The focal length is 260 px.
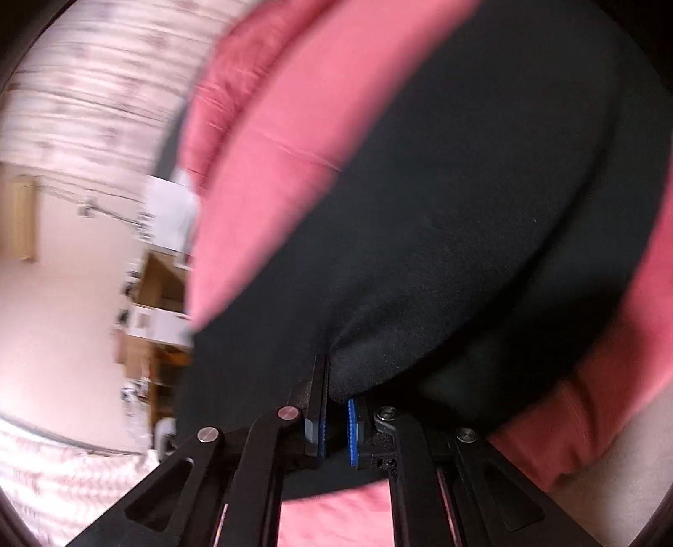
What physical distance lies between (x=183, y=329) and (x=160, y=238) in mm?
677

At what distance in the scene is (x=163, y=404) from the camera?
43.01 inches

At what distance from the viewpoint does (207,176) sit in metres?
0.96

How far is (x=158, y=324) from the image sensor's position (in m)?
1.36

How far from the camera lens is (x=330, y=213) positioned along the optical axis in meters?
0.13

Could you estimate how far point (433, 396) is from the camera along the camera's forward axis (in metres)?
0.09

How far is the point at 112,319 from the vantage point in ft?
5.01

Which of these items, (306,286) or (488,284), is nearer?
(488,284)

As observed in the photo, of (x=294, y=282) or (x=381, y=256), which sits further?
(x=294, y=282)

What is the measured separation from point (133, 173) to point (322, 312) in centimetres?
222.1

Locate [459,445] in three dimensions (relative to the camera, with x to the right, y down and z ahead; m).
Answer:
(0.036, 0.044, 0.060)

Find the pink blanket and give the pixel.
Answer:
[261, 177]

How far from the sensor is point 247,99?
0.77 meters

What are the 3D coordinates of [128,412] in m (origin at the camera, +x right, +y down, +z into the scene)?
(-1.334, 0.768, 1.138)

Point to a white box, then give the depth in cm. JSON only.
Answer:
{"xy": [168, 219], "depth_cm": 145.7}

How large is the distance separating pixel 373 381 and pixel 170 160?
1752 mm

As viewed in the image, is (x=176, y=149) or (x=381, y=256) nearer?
(x=381, y=256)

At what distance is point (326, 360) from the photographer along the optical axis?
110 millimetres
